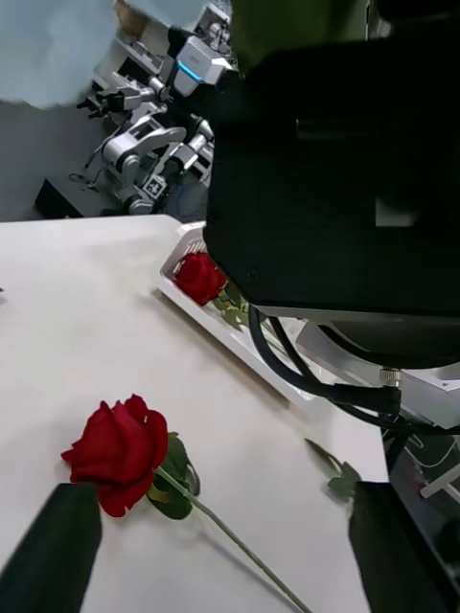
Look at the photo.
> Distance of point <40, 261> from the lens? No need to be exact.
Its depth is about 20in.
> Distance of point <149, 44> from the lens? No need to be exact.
Its depth is about 212in.
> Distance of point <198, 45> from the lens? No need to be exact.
Its depth is about 73in.
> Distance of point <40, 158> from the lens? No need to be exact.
Its depth is about 107in.
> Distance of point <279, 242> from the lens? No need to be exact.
Its depth is about 3in.
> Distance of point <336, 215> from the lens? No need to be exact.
Its depth is about 3in.
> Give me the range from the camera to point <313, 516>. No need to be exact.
Roughly 18in.
